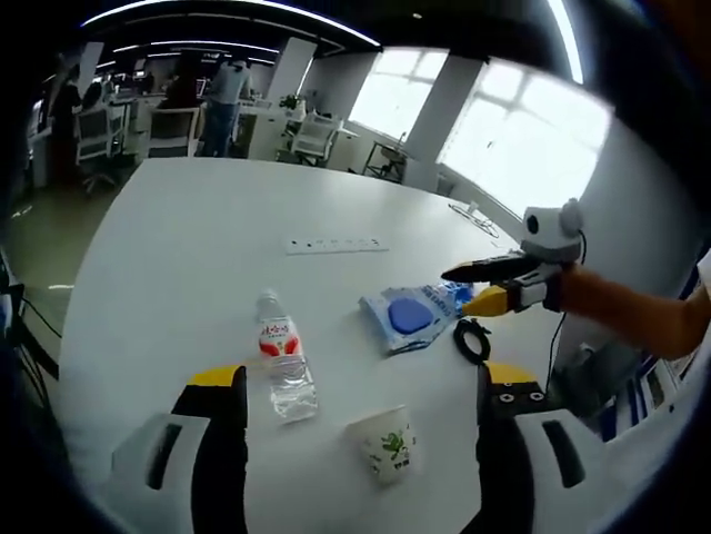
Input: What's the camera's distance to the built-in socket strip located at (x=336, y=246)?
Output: approximately 0.542 meters
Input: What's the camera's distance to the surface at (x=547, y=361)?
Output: approximately 0.500 meters
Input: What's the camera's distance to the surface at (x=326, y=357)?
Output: approximately 0.310 meters
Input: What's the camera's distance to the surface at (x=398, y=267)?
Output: approximately 0.576 meters
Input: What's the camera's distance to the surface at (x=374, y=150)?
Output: approximately 3.158 meters
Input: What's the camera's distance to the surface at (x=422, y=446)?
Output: approximately 0.239 meters
